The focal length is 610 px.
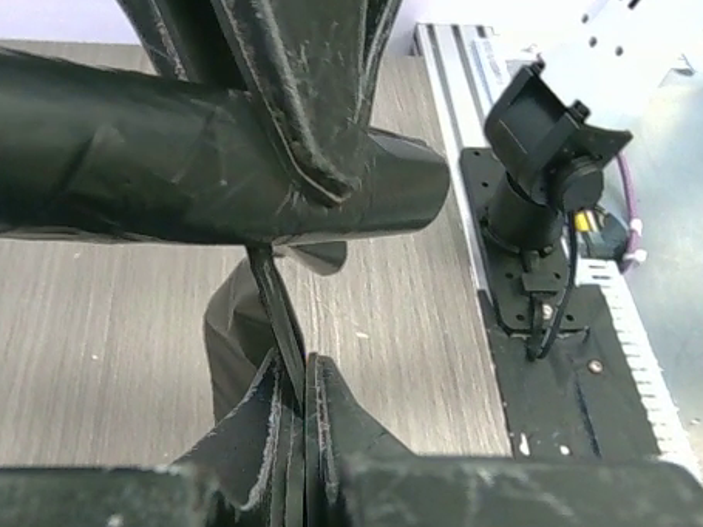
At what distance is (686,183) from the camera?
0.60m

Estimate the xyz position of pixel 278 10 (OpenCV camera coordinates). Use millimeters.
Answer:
(-11, -39, 94)

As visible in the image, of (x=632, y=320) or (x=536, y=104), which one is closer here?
(x=536, y=104)

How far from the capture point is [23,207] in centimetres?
7.1

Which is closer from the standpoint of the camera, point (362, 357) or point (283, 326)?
point (283, 326)

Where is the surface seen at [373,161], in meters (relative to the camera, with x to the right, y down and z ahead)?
(0.004, -0.019, 0.114)

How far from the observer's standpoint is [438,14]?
71.2 cm

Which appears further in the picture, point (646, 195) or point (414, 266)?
point (646, 195)

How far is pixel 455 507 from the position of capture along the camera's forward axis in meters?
0.03

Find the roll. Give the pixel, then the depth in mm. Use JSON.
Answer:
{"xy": [101, 152], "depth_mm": 74}

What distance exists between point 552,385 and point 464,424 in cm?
7.7

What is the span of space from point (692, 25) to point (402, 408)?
0.29 metres

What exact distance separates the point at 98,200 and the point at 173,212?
1.1 cm

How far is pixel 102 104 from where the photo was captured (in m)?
0.07

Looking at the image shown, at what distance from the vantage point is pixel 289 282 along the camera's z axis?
0.48 m

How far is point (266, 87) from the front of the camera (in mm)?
96

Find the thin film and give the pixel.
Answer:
(266,283)

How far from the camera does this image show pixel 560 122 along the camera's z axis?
40.1 centimetres

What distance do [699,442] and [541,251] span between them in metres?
0.18
